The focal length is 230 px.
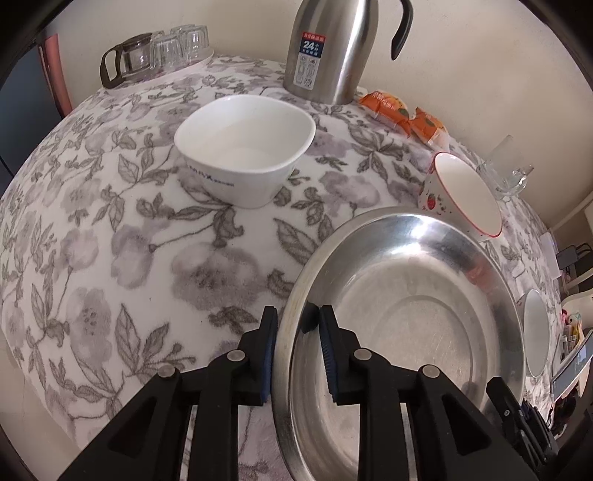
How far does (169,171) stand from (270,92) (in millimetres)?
219

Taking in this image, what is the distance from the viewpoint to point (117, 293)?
148 millimetres

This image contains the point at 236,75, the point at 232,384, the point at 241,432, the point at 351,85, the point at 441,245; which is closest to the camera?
the point at 232,384

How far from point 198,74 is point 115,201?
12.95 inches

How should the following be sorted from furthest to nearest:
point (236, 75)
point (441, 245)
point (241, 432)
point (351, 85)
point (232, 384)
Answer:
point (236, 75)
point (351, 85)
point (441, 245)
point (241, 432)
point (232, 384)

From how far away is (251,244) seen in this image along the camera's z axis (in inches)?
7.37

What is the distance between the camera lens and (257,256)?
184 millimetres

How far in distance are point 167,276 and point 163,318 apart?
0.034 m

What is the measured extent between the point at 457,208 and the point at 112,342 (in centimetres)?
32.4

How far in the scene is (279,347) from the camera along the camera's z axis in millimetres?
95

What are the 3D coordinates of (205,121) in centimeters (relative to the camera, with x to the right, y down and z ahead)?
(-8.5, -12.6, 17.5)

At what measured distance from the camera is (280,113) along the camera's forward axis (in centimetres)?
19.1

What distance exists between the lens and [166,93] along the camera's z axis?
27.5 centimetres

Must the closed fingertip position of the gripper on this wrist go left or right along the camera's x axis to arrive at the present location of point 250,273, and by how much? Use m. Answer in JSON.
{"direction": "left", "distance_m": 0.035}

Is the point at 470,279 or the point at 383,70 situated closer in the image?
the point at 470,279

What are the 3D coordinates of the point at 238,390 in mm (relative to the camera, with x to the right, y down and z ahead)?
(-20, 47, 66)

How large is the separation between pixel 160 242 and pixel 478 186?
361 mm

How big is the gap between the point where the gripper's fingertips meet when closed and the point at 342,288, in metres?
0.039

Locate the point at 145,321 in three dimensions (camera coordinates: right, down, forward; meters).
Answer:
(-0.118, 0.053, 0.145)

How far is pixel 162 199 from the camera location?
7.49 inches

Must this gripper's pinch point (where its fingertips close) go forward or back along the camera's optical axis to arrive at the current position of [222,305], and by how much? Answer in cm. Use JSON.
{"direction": "forward", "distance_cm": 3.2}

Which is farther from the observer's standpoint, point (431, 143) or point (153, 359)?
point (431, 143)

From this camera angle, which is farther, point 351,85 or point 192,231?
point 351,85

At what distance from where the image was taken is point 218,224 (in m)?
0.190

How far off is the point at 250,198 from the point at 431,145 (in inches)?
12.13

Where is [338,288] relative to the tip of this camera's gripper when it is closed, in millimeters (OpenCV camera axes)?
(28, -13, 15)

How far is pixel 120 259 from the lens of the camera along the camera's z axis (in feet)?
0.524
